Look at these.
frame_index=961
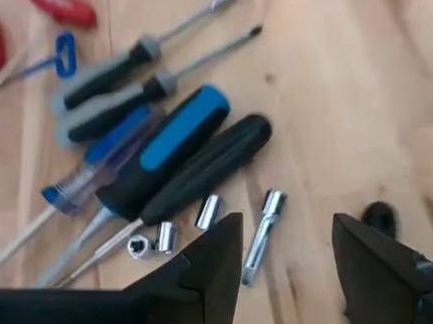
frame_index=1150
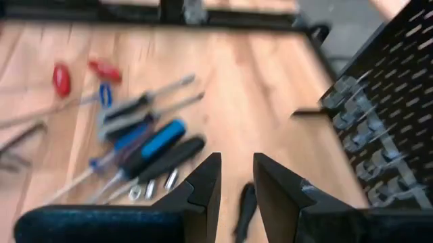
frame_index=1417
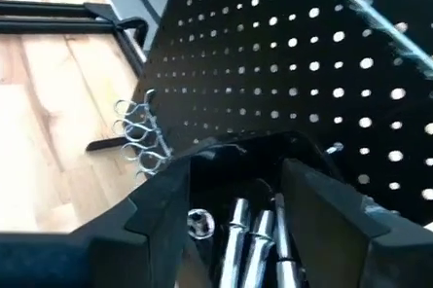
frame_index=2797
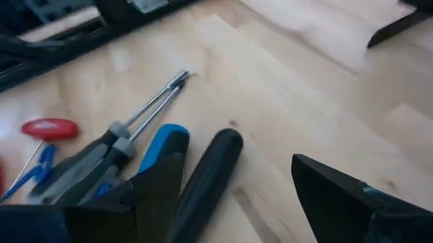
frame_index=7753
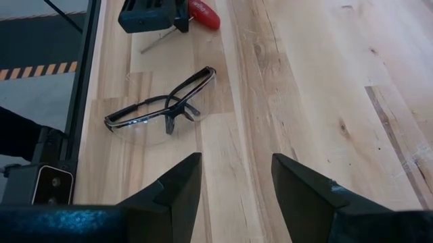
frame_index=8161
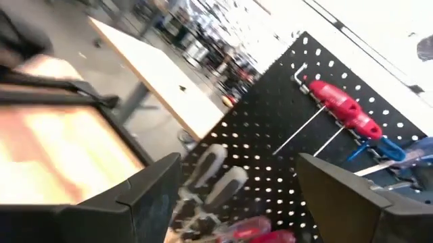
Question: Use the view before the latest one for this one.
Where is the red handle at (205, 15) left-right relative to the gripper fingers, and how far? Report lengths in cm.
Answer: Compared with the fingertips, the red handle at (205, 15) sits off to the side by 2.9 centimeters to the left.

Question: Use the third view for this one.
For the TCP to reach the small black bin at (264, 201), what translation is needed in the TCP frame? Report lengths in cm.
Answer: Along the gripper's own axes, the small black bin at (264, 201) is offset from the fingertips by 2.8 centimeters to the right, 7.4 centimeters down and 8.3 centimeters forward.

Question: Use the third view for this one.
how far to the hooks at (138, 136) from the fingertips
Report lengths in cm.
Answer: From the fingertips, the distance to the hooks at (138, 136) comes to 32.8 centimeters.

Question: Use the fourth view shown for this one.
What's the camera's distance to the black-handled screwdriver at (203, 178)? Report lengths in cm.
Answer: The black-handled screwdriver at (203, 178) lies at roughly 16.5 centimeters from the camera.

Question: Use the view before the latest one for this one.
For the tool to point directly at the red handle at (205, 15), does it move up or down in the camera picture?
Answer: To aim directly at the red handle at (205, 15), the end effector must shift, in its own camera frame, up.

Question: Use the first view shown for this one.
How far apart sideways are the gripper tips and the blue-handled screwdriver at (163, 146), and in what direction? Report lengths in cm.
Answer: The side offset from the fingertips to the blue-handled screwdriver at (163, 146) works out to 7.9 centimeters to the left.

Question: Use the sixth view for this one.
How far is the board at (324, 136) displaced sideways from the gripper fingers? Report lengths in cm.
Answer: The off-center distance of the board at (324, 136) from the gripper centerline is 14.7 centimeters to the right.

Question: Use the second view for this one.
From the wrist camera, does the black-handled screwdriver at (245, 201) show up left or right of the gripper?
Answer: Compared with the jaws, the black-handled screwdriver at (245, 201) is off to the right.

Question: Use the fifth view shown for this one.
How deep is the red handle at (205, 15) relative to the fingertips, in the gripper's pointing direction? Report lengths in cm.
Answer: Projected onto the approach axis, the distance from the fingertips to the red handle at (205, 15) comes to 25.8 centimeters.

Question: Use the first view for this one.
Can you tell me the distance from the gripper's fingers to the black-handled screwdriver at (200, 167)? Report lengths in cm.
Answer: The gap from the gripper tips to the black-handled screwdriver at (200, 167) is around 13.5 centimeters.

